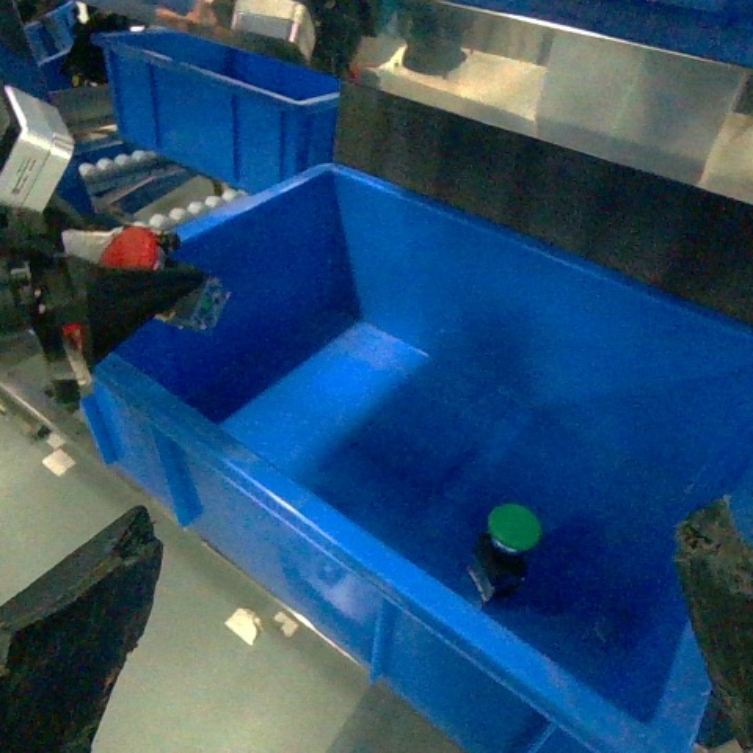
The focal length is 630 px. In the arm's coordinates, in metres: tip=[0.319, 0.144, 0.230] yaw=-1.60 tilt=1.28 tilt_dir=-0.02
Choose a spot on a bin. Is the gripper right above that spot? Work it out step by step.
Bin: at (320, 509)
Going straight down, the gripper lands: below the image
Error right in the image ~ -0.039 m
Error up in the image ~ 0.126 m
Image right, in the arm's axes = (cos(yaw), sin(yaw)) = (cos(-1.60), sin(-1.60)) = (-0.029, -1.000)
Image up, in the arm's axes = (-sin(yaw), cos(yaw)) = (1.000, -0.029)
Move = error right * image right + error up * image up = -0.039 * (-0.029, -1.000) + 0.126 * (1.000, -0.029) = (0.127, 0.035) m
New position = tip + move = (0.319, 0.144) + (0.127, 0.035) = (0.446, 0.179) m
Distance to move = sqrt(0.127**2 + 0.035**2) = 0.132 m
Lined up (within 0.02 m)? 0.132 >= 0.02, so no
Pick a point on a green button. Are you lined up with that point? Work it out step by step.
Green button: at (510, 538)
Going straight down, the gripper lands: below the image
Error right in the image ~ 0.080 m
Error up in the image ~ 0.168 m
Image right, in the arm's axes = (cos(yaw), sin(yaw)) = (cos(-1.60), sin(-1.60)) = (-0.029, -1.000)
Image up, in the arm's axes = (-sin(yaw), cos(yaw)) = (1.000, -0.029)
Move = error right * image right + error up * image up = 0.080 * (-0.029, -1.000) + 0.168 * (1.000, -0.029) = (0.166, -0.085) m
New position = tip + move = (0.319, 0.144) + (0.166, -0.085) = (0.485, 0.059) m
Distance to move = sqrt(0.166**2 + (-0.085)**2) = 0.186 m
Lined up (within 0.02 m)? 0.186 >= 0.02, so no
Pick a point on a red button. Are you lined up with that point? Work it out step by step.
Red button: at (132, 245)
Going straight down, the gripper lands: below the image
Error right in the image ~ -0.145 m
Error up in the image ~ 0.244 m
Image right, in the arm's axes = (cos(yaw), sin(yaw)) = (cos(-1.60), sin(-1.60)) = (-0.029, -1.000)
Image up, in the arm's axes = (-sin(yaw), cos(yaw)) = (1.000, -0.029)
Move = error right * image right + error up * image up = -0.145 * (-0.029, -1.000) + 0.244 * (1.000, -0.029) = (0.248, 0.138) m
New position = tip + move = (0.319, 0.144) + (0.248, 0.138) = (0.567, 0.282) m
Distance to move = sqrt(0.248**2 + 0.138**2) = 0.284 m
Lined up (within 0.02 m)? 0.284 >= 0.02, so no
